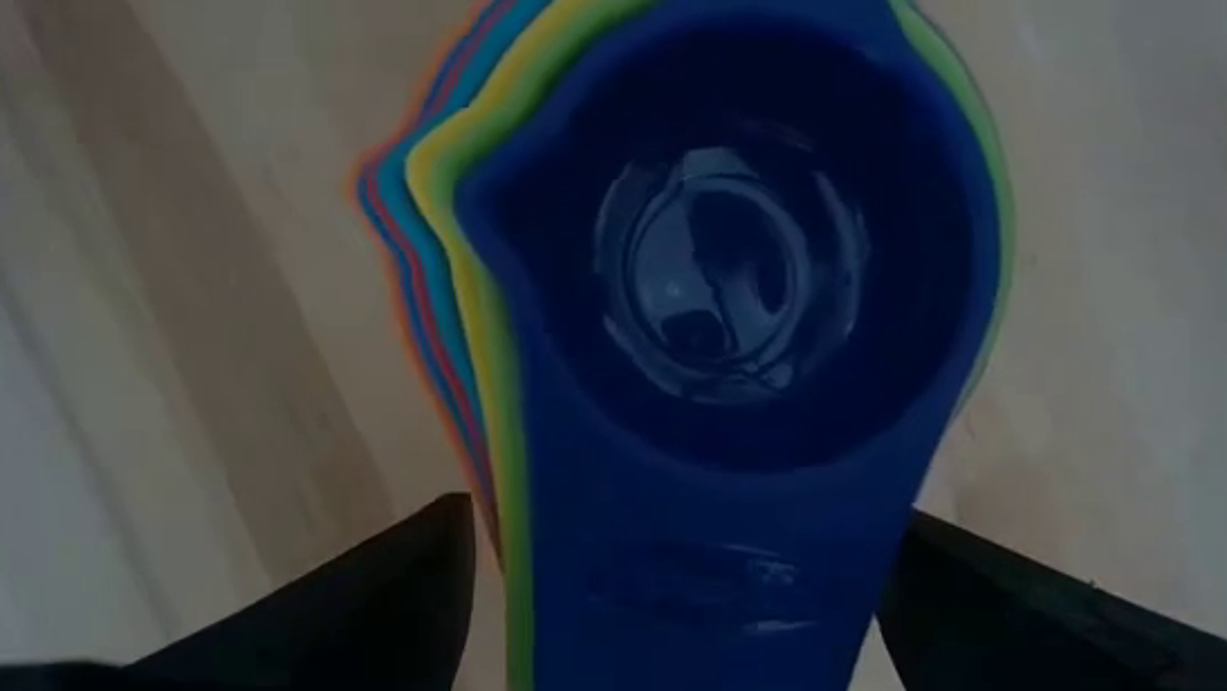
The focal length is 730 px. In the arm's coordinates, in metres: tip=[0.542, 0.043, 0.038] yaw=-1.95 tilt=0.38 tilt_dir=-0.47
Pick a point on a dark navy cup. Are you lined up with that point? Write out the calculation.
Dark navy cup: pixel (732, 214)
Where the gripper would land: (686, 537)
Offset right in the image ≈ 0.005 m
Offset up in the image ≈ 0.045 m
Image right, in the arm's axes = (cos(yaw), sin(yaw)) = (cos(-1.95), sin(-1.95)) = (-0.370, -0.929)
Image up, in the arm's axes = (-sin(yaw), cos(yaw)) = (0.929, -0.370)
Move = offset right * image right + offset up * image up = 0.005 * (-0.370, -0.929) + 0.045 * (0.929, -0.370) = (0.040, -0.021) m
Target = tip + move = (0.542, 0.043) + (0.040, -0.021) = (0.582, 0.022) m
Distance to move = sqrt(0.040^2 + (-0.021)^2) = 0.045 m
Lined up (within 0.02 m)? 0.045 >= 0.02, so no
